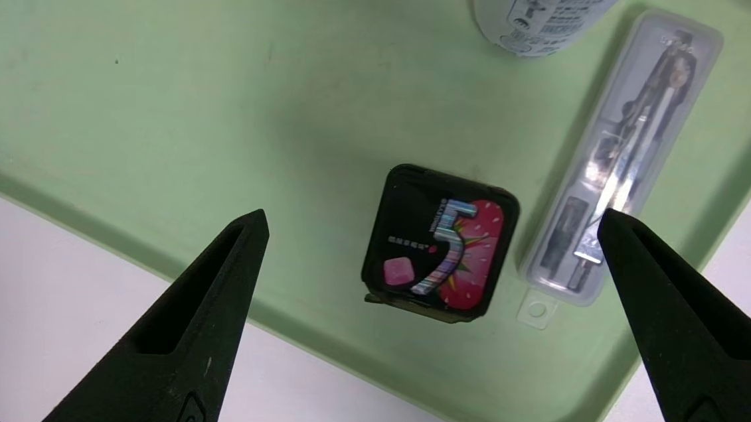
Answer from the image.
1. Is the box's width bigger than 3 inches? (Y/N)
N.
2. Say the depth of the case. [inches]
Approx. 7.2 inches.
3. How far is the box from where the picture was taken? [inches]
Approx. 5.1 inches.
